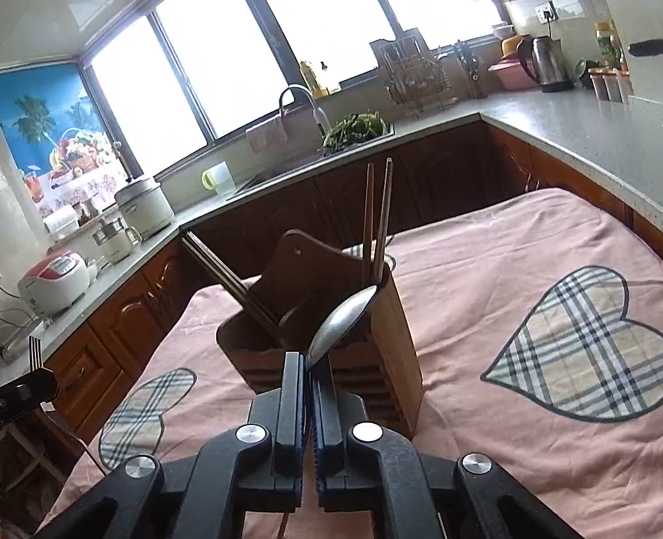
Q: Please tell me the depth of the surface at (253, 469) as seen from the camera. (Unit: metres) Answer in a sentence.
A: The surface at (253, 469) appears at a camera distance of 0.071 m.
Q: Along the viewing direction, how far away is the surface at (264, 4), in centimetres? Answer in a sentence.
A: Relative to the camera, the surface at (264, 4) sits at a depth of 167.1 cm.
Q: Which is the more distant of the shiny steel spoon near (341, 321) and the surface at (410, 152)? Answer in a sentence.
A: From the camera's viewpoint, the farther of the shiny steel spoon near (341, 321) and the surface at (410, 152) is the surface at (410, 152).
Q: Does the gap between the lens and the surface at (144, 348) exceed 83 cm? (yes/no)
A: yes
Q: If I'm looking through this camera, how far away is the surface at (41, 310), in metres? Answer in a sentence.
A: From the viewpoint of this photo, the surface at (41, 310) is 1.089 m away.
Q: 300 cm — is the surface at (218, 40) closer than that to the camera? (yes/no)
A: yes
